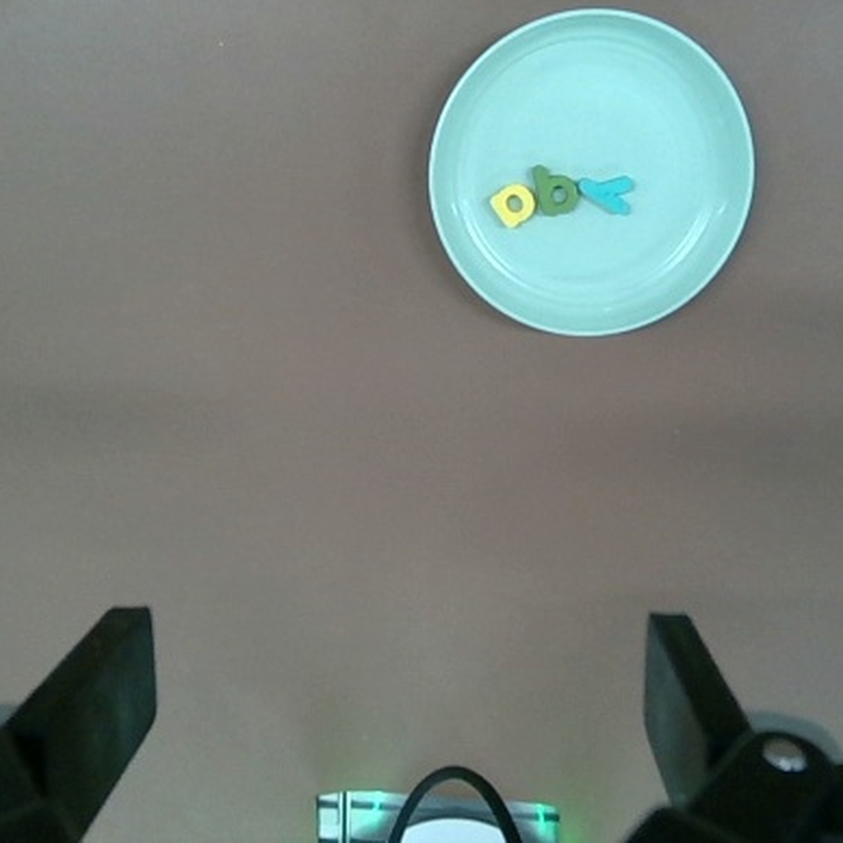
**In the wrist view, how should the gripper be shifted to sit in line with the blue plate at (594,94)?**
right by 96mm and up by 161mm

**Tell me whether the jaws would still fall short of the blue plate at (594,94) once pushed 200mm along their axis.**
yes

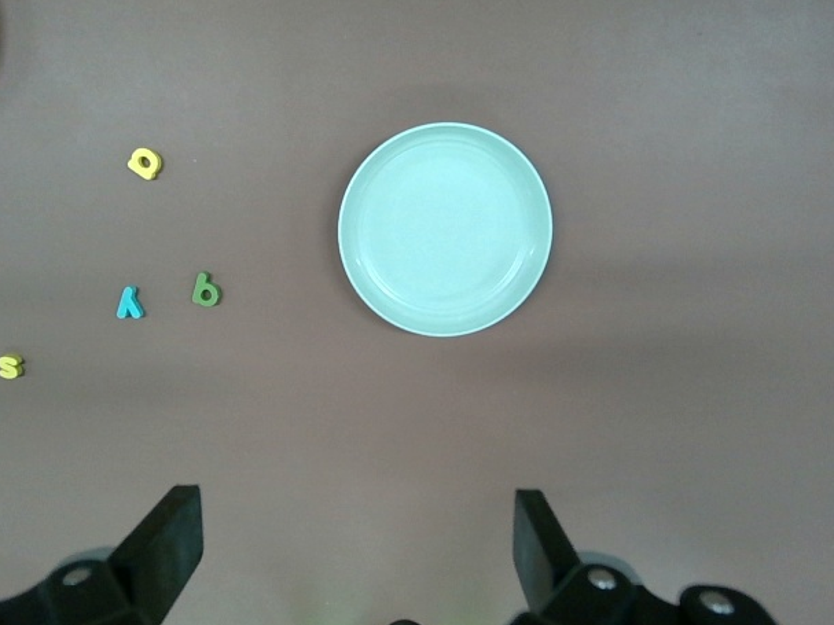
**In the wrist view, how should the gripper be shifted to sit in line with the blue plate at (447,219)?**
right by 61mm and up by 103mm

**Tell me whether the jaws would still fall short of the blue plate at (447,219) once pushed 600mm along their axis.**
no

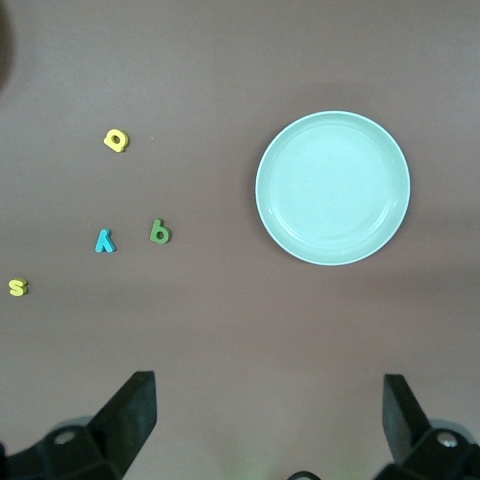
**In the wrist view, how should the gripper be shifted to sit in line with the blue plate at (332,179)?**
right by 59mm and up by 101mm

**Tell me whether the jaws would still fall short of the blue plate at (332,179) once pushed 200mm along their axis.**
yes

